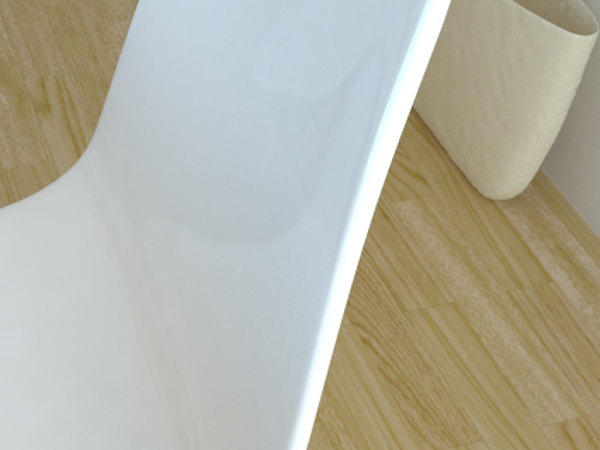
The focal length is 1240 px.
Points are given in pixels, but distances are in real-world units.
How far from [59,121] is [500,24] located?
703mm

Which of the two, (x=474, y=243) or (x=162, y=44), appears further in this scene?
(x=474, y=243)

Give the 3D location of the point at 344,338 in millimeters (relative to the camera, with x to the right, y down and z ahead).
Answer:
(58, 149, 1635)

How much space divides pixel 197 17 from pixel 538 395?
870 millimetres

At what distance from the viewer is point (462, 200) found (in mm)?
1882

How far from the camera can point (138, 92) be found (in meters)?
0.96

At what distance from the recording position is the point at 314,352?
2.23 ft

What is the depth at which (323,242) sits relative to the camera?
692mm

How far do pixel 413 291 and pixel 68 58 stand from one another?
772mm

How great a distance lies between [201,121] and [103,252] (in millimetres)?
166

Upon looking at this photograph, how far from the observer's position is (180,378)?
0.89 metres

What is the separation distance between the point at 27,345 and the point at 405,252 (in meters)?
0.90

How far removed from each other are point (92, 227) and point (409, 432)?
0.64 m

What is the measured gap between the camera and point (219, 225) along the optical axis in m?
0.87

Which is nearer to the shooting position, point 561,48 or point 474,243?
point 561,48

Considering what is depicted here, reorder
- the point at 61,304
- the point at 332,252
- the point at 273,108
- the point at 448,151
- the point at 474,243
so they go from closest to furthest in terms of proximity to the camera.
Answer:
the point at 332,252
the point at 273,108
the point at 61,304
the point at 474,243
the point at 448,151

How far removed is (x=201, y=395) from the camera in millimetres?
865

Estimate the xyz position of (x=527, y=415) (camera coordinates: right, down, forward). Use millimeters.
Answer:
(281, 236, 1555)

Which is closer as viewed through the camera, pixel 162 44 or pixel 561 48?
pixel 162 44

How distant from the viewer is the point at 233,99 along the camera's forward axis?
857mm

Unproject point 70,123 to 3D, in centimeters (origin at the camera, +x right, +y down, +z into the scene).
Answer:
(-36, -16, 196)

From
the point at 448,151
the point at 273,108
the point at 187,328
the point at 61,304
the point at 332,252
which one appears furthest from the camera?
the point at 448,151

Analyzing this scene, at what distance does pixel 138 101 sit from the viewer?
3.16 feet
